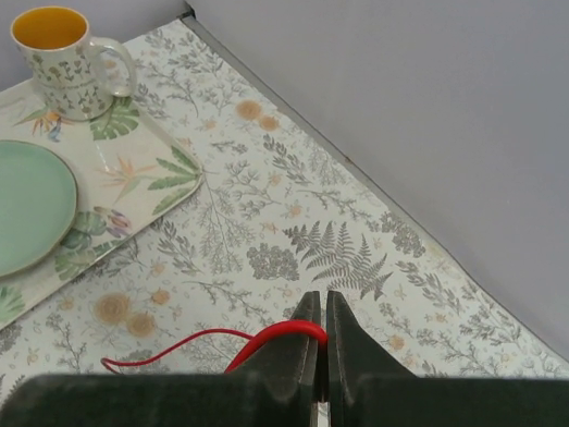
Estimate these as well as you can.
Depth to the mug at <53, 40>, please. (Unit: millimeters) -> 550 millimeters
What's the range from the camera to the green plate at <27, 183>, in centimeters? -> 53.8 centimeters
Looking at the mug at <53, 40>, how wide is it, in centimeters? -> 10.7 centimeters
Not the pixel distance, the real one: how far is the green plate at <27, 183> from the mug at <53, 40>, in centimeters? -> 19.0 centimeters
